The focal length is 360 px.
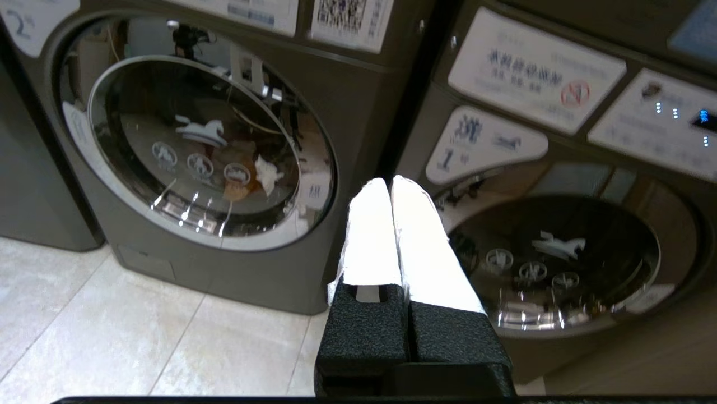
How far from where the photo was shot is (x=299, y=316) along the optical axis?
1.130 meters

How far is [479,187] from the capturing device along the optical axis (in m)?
0.609

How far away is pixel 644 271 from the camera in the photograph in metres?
0.695

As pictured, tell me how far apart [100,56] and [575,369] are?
1.354m

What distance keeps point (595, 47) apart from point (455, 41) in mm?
163

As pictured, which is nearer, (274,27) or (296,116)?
(274,27)

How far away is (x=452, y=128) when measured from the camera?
0.545 m

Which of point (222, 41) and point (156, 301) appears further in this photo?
point (156, 301)

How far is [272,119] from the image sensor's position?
625 mm

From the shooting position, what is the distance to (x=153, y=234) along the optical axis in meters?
0.919

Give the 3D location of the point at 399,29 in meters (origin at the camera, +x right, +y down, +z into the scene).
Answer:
(0.052, -0.231, 0.485)

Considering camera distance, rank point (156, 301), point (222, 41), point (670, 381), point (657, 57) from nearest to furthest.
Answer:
point (657, 57), point (222, 41), point (670, 381), point (156, 301)

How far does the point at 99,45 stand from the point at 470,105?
0.580 metres

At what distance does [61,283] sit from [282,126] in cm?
90.2

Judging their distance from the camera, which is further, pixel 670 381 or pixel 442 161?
pixel 670 381

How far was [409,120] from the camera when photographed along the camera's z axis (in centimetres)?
60.7

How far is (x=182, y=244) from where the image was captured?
92.7 centimetres

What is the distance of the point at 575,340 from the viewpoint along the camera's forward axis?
0.876m

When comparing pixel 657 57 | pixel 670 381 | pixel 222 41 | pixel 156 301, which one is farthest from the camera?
pixel 156 301

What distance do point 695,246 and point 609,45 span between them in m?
0.432

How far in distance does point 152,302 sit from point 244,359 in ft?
1.063

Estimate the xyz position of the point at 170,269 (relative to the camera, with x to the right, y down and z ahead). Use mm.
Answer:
(-536, 187, 1028)

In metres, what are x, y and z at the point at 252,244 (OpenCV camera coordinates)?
(-0.255, 0.099, 0.869)
